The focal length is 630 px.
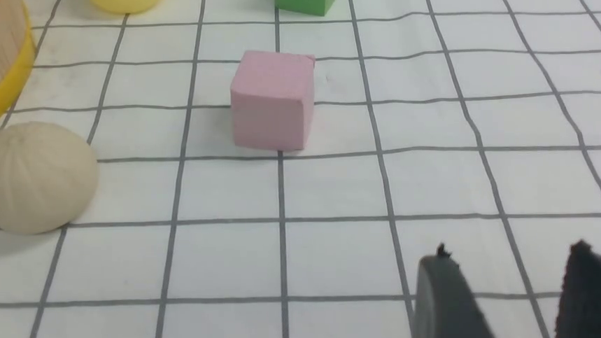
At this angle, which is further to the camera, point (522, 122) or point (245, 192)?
point (522, 122)

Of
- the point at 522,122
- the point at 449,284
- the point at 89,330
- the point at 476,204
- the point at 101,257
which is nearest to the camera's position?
the point at 449,284

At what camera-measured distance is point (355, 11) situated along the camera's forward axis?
393mm

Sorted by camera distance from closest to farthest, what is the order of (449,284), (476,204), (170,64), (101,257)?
(449,284) → (101,257) → (476,204) → (170,64)

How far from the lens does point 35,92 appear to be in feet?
1.114

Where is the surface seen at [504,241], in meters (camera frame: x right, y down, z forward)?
(0.083, 0.029, 0.268)

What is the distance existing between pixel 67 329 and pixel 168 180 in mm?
83

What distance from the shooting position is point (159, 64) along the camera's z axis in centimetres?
35.6

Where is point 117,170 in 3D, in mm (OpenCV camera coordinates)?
(-87, 1, 297)

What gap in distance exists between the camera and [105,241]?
0.878 ft

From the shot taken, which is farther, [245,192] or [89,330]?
[245,192]

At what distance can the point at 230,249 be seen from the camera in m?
0.264

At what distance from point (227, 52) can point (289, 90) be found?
0.091 m

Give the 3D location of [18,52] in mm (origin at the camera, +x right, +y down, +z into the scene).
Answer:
(-154, -64, 338)

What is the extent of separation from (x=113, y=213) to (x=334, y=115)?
0.394 feet

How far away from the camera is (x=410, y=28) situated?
0.379 m

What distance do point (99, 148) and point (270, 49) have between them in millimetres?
117

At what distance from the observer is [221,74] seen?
13.76 inches

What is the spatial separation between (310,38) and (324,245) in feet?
0.502

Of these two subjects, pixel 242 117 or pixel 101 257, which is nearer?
pixel 101 257

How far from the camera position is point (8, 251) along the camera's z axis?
0.264m

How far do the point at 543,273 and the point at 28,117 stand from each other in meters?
0.256

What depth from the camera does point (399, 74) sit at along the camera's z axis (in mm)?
348
